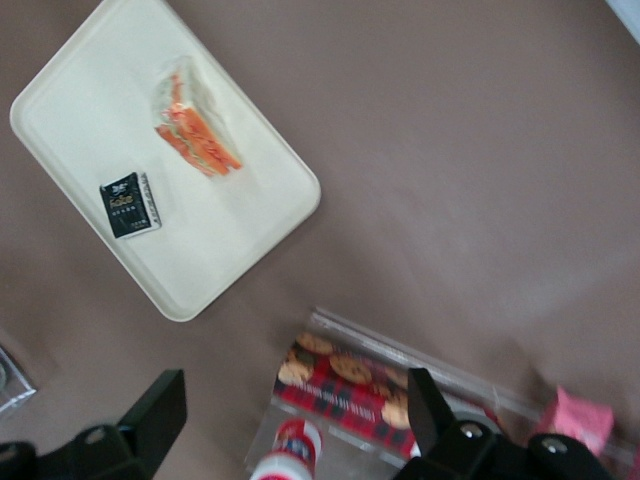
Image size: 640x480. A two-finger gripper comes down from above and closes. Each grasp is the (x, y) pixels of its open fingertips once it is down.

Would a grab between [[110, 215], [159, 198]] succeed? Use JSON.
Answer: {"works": true}

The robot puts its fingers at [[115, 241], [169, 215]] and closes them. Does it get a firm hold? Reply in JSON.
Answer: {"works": true}

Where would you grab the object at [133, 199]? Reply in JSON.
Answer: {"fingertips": [[121, 176], [153, 237]]}

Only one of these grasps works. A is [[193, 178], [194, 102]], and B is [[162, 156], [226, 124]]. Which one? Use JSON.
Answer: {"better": "B", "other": "slips"}

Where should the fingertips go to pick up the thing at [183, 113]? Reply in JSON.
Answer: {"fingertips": [[153, 133], [210, 101]]}

